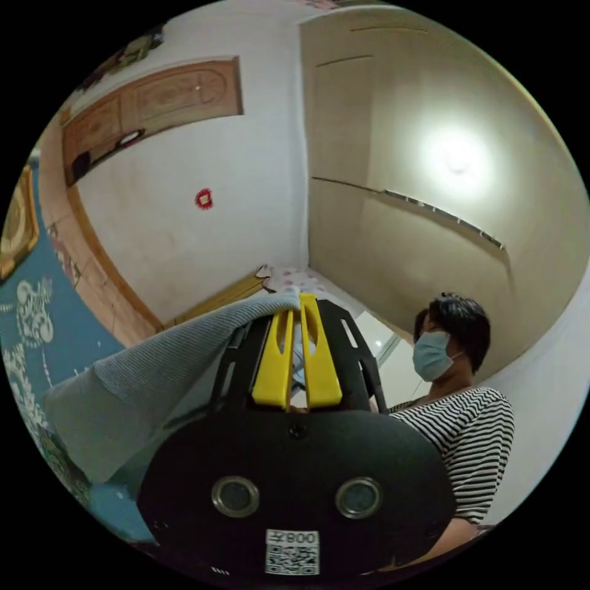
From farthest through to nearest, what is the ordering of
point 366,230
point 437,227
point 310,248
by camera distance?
point 310,248, point 366,230, point 437,227

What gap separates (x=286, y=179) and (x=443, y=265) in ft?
7.407

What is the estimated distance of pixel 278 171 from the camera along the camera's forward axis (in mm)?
1936

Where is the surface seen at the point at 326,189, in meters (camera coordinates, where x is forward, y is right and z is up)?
(2.109, 0.426, 1.535)

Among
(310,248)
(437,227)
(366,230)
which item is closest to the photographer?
(437,227)

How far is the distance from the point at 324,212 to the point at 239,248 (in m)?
1.345

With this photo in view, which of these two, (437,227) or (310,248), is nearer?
(437,227)

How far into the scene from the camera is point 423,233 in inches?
57.54

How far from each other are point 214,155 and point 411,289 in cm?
284.3

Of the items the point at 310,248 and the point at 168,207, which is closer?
the point at 168,207

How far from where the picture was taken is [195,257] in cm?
196.3

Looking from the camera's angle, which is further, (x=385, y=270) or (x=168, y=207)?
(x=385, y=270)

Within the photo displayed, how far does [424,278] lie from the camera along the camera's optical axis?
5.637 ft

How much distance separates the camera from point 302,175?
85.29 inches

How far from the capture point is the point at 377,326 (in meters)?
1.823

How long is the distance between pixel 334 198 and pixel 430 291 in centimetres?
173.9

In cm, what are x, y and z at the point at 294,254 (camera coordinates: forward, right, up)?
(303.5, -3.6, 82.0)

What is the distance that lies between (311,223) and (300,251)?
564 mm

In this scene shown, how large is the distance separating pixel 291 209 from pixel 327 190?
0.619 metres

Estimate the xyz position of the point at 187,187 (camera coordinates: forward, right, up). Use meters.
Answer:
(1.420, -1.179, 1.213)

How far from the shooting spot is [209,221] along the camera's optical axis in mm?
1823

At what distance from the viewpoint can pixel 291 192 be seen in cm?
225.1

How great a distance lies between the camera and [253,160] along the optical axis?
5.444 ft
